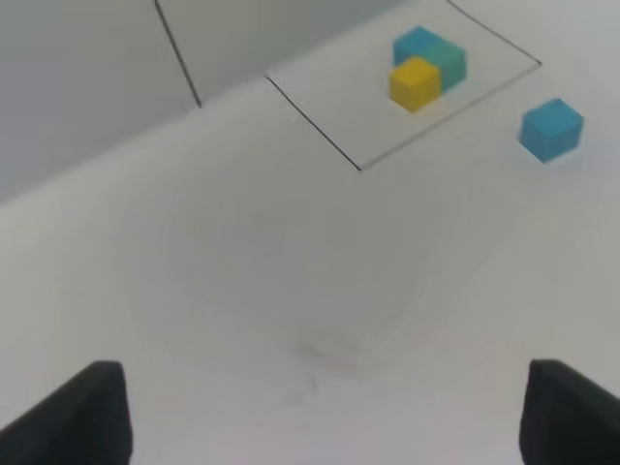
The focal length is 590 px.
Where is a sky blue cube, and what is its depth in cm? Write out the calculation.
Location: (551, 127)
Edges: (539, 105), (563, 153)
Apparent size = sqrt((563 - 539)^2 + (153 - 105)^2) = 54 px
Real size ≈ 5.3 cm
Depth = focal length * real size / apparent size = 590 * 5.3 / 54 = 57.9 cm
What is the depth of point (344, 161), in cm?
66.1
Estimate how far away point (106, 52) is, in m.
0.66
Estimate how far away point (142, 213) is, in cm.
69.2
